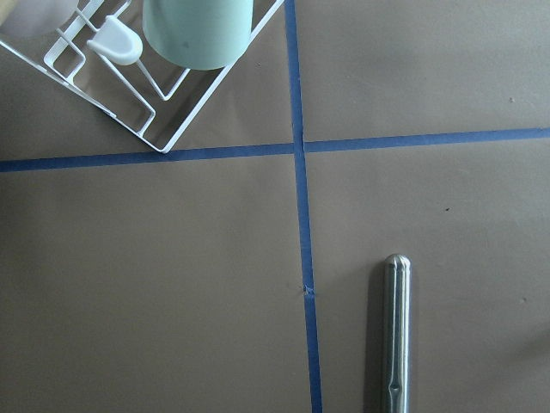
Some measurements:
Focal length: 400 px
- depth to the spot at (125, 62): 8.2 inches
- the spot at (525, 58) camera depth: 14.8 inches
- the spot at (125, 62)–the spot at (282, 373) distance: 11.5 inches
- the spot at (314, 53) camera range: 14.5 inches
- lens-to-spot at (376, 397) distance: 14.7 inches
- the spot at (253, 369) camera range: 14.5 inches
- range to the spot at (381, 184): 14.6 inches
